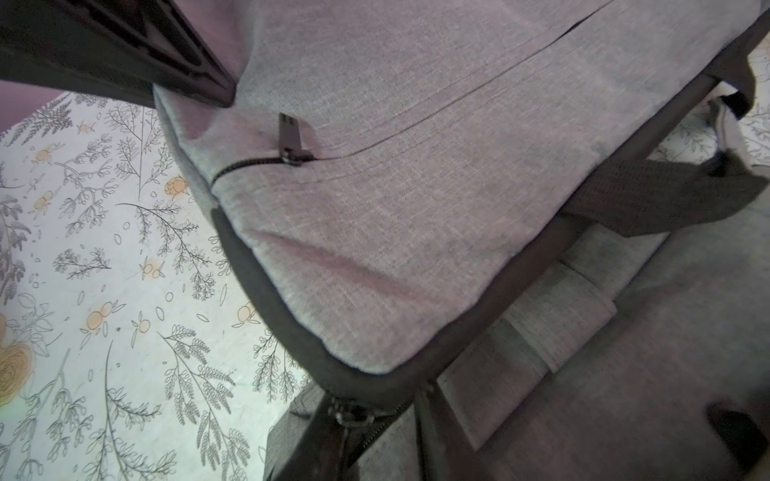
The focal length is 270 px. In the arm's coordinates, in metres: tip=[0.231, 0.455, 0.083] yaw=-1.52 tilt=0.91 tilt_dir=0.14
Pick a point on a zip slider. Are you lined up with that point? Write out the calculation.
Zip slider: at (295, 156)
Where the gripper would land if lowered vertically: (394, 384)
Error right in the image: about -0.028 m
Error up in the image: about 0.073 m
Image right, in the arm's axes = (cos(yaw), sin(yaw)) = (cos(-1.52), sin(-1.52)) = (0.051, -0.999)
Image up, in the arm's axes = (-sin(yaw), cos(yaw)) = (0.999, 0.051)
Move = error right * image right + error up * image up = -0.028 * (0.051, -0.999) + 0.073 * (0.999, 0.051) = (0.071, 0.032) m
Target = tip + move = (0.231, 0.455) + (0.071, 0.032) = (0.302, 0.487) m
Distance to move = sqrt(0.071^2 + 0.032^2) = 0.078 m
Lined up (within 0.02 m)? 0.078 >= 0.02, so no
